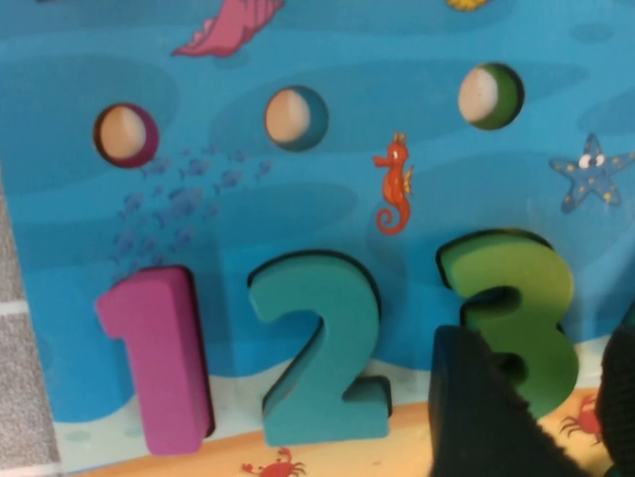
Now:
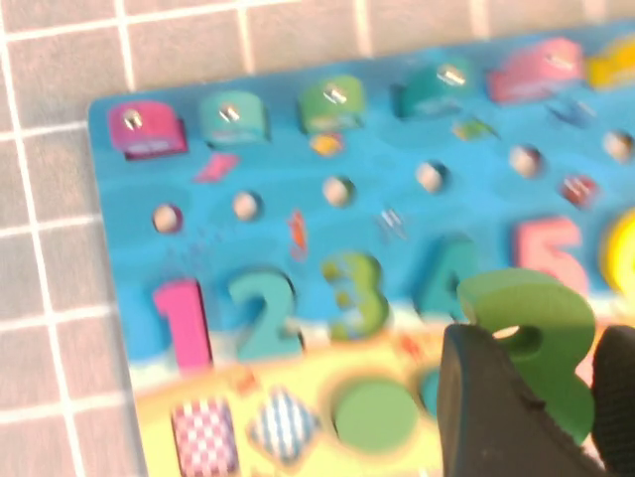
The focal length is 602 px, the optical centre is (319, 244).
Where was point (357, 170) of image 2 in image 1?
[534, 51]
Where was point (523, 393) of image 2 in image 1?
on the gripper
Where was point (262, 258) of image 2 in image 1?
[318, 228]
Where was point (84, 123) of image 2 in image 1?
out of view
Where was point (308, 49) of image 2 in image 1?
out of view
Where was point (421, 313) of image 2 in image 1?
hidden
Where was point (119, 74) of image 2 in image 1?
out of view
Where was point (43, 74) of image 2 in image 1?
out of view
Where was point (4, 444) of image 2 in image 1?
out of view
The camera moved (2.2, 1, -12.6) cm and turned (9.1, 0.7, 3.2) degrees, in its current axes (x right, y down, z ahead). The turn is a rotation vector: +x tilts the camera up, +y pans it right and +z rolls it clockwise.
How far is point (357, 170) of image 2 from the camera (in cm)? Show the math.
Match in image 1: (534, 51)
Lens distortion: small
With the camera's turn undone = (534, 51) rotated by (-9.1, -0.7, -3.2) degrees = (510, 142)
Shift in x = 510 - 357 = 153 px
Pixels from centre = 510 - 319 = 191 px
Depth = (focal length · move right - pixels from centre · move ahead) / shift = (602 · 2.2 - 191 · (-12.6)) / 153 = (1324.4 - (-2406.6)) / 153 = 3731 / 153 = 24.4 cm
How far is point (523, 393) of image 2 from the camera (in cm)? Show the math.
Match in image 1: it moves with the camera, so can't triangulate
Depth ≈ 8.6 cm
